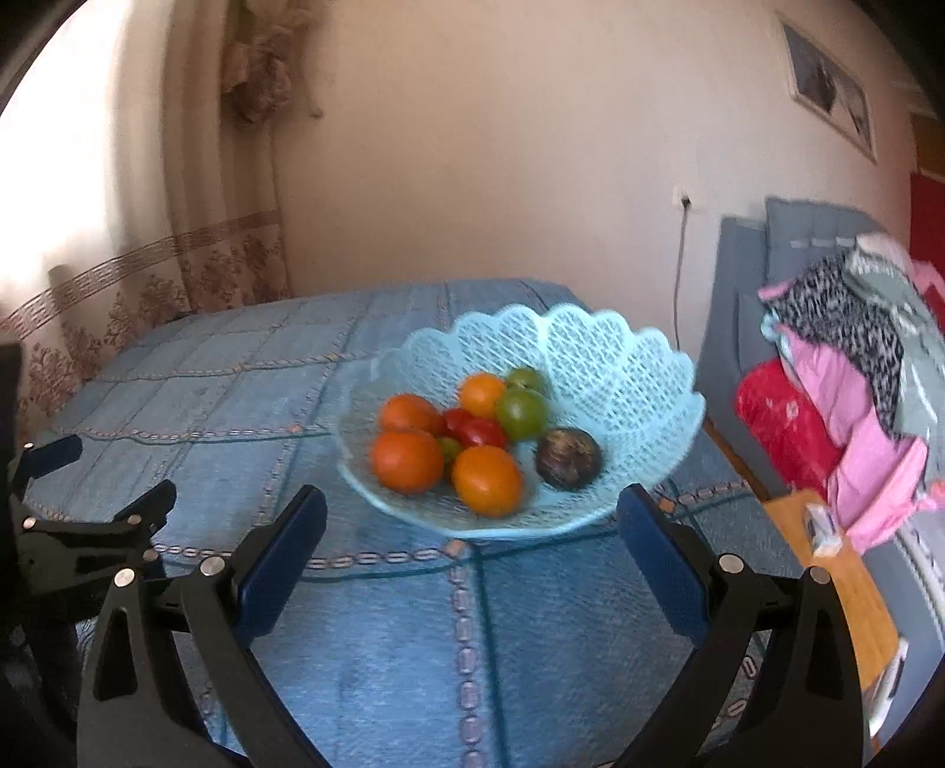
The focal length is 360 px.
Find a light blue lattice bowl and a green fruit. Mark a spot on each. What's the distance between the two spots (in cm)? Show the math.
Light blue lattice bowl: at (618, 382), depth ≈ 24.6 cm
Green fruit: at (520, 409), depth ≈ 22.8 cm
Offset across the image ≈ 7.8 cm
Depth offset = 24.6 - 22.8 = 1.8 cm
Distance = √(offset across the image² + depth offset²) = √(7.8² + 1.8²) = 8.0 cm
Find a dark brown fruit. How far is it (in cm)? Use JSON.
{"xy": [569, 459], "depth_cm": 19.2}
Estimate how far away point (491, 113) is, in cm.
95.2
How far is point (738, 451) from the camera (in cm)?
115.3
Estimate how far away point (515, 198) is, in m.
1.108
